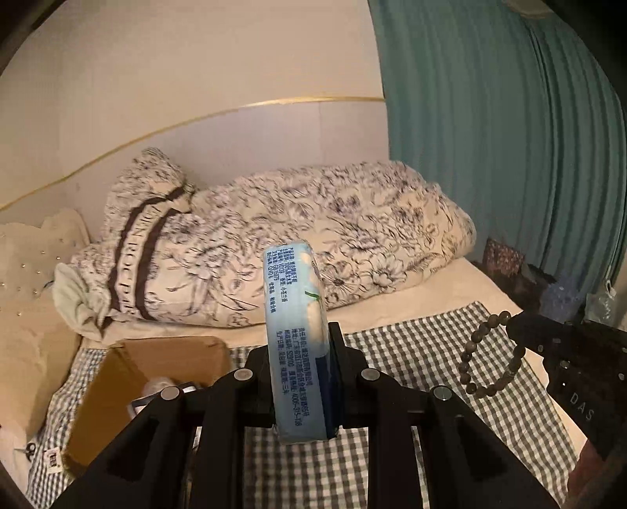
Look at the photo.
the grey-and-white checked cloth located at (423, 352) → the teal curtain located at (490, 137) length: 152.5 centimetres.
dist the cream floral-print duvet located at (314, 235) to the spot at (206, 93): 98.0 centimetres.
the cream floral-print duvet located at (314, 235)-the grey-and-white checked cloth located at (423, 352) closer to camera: The grey-and-white checked cloth.
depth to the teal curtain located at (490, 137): 102.6 centimetres.
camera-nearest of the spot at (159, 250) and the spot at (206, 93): The spot at (159, 250).
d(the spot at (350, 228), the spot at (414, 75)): 107.1 centimetres.
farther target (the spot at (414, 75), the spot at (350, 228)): The spot at (414, 75).
